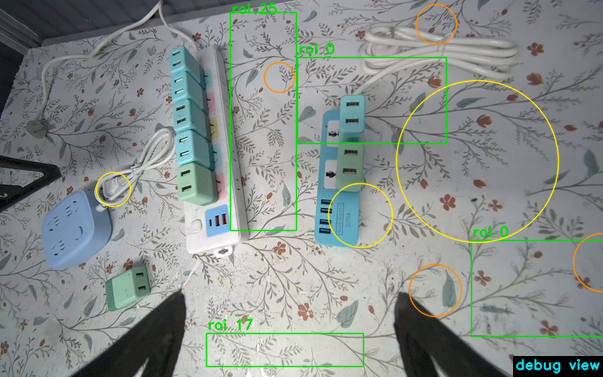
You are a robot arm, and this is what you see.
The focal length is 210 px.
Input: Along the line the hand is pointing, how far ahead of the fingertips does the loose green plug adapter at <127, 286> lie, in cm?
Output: 14.8
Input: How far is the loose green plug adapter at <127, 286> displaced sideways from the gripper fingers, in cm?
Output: left by 22.8
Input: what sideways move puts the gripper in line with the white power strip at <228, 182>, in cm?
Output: left by 8.0
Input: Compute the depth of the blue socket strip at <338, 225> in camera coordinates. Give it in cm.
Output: 24.0
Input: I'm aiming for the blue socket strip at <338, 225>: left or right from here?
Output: right
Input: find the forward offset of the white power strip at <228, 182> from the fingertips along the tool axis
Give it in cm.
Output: 19.4
